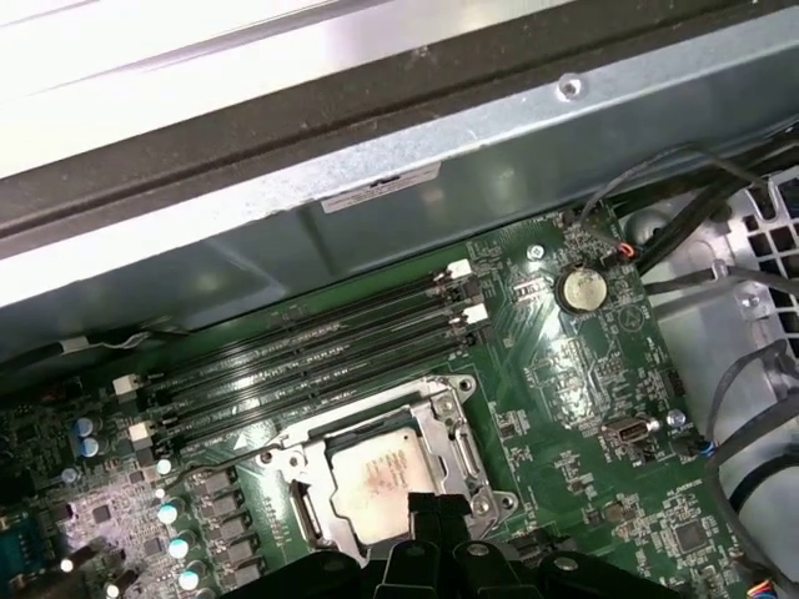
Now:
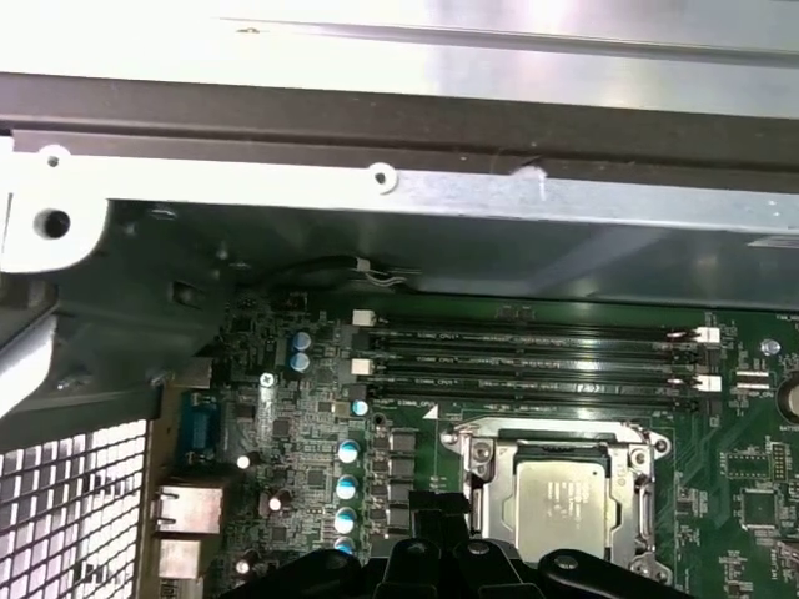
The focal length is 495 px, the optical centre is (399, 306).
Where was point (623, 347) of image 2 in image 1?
[398, 307]
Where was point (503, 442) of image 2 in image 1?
[313, 442]
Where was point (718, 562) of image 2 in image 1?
[555, 467]
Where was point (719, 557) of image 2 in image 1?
[554, 463]
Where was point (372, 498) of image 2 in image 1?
[214, 543]
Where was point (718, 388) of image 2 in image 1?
[484, 315]
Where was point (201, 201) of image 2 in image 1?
out of view
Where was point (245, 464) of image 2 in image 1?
[69, 566]
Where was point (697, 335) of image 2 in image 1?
[450, 272]
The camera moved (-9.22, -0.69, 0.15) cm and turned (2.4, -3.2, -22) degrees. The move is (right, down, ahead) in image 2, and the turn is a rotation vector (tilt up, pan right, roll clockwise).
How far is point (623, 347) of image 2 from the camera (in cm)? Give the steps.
In image 1: (398, 307)
Lens distortion: small
Corrected for the turn = (398, 307) rotated by (-2.4, 3.2, 22) degrees = (421, 332)
Parallax in x = 421 − 623 = -202 px
Pixels from centre = 421 − 399 = 22 px
Depth = (focal length × move right − pixels from centre × move ahead) ÷ parallax = (495 × (-9.22) − 22 × 0.15) ÷ (-202) = (-4563.9 − 3.3) ÷ (-202) = -4567.2 ÷ (-202) = 22.6 cm
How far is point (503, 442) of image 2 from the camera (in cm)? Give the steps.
In image 1: (313, 442)
Lens distortion: small
Corrected for the turn = (313, 442) rotated by (-2.4, 3.2, 22) degrees = (291, 425)
Parallax in x = 291 − 503 = -212 px
Pixels from centre = 291 − 399 = -108 px
Depth = (focal length × move right − pixels from centre × move ahead) ÷ parallax = (495 × (-9.22) − (-108) × 0.15) ÷ (-212) = (-4563.9 − (-16.2)) ÷ (-212) = -4547.7 ÷ (-212) = 21.5 cm
